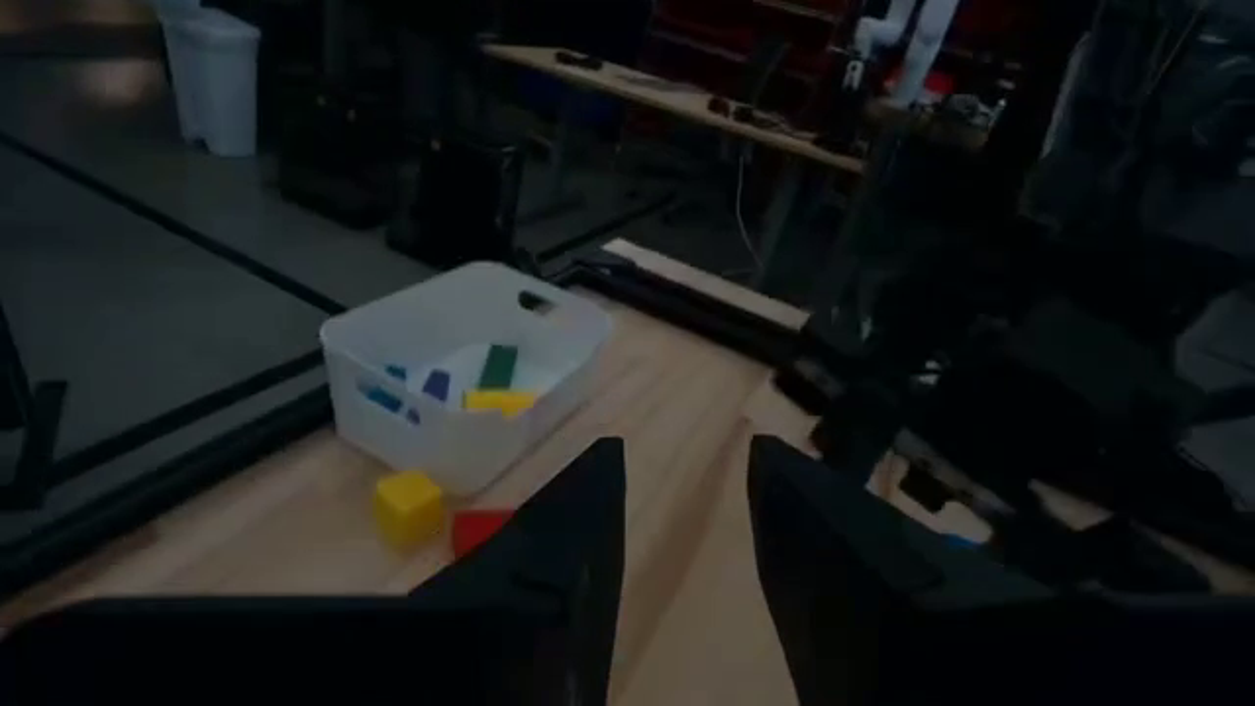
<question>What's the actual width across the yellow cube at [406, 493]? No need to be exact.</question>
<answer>About 39 mm.</answer>
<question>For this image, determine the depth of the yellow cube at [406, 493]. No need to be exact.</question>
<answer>About 383 mm.</answer>
